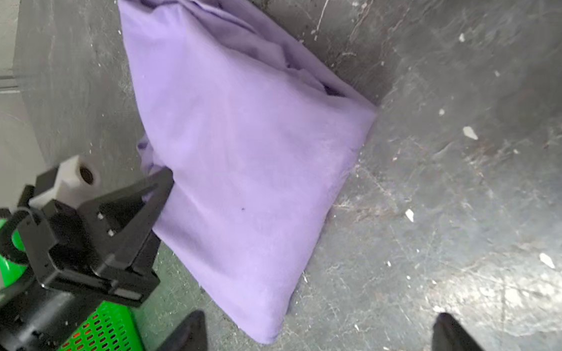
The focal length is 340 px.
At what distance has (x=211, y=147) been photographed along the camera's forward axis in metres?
0.237

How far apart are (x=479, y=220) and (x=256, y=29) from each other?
157 millimetres

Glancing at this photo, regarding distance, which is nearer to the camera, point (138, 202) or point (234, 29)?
point (234, 29)

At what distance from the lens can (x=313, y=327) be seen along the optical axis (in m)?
0.246

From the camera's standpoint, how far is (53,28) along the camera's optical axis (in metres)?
0.478

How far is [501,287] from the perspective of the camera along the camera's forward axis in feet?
0.477

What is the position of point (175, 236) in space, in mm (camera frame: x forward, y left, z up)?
(298, 85, -45)

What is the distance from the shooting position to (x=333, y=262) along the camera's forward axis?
0.215m

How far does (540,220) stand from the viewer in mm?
126

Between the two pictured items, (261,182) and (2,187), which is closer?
(261,182)

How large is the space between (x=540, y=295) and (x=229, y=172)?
18.0 centimetres

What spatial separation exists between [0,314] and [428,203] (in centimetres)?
30.2

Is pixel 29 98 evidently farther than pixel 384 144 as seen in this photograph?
Yes

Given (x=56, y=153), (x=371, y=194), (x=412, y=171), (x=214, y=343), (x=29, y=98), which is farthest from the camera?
(x=29, y=98)

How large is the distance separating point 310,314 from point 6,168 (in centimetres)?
74.5

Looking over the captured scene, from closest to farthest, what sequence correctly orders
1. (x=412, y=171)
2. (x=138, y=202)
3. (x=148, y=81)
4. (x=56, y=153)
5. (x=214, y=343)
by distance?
(x=412, y=171), (x=148, y=81), (x=138, y=202), (x=214, y=343), (x=56, y=153)

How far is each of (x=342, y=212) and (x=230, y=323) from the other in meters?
0.185

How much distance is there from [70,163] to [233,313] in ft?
0.670

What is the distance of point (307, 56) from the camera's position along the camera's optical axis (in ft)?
0.604

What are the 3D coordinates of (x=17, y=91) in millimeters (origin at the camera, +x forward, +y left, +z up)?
(770, 551, 173)

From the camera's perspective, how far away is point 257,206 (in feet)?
0.740

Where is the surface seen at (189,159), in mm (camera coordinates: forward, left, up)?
(262, 67, 12)

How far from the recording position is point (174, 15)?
22.1cm
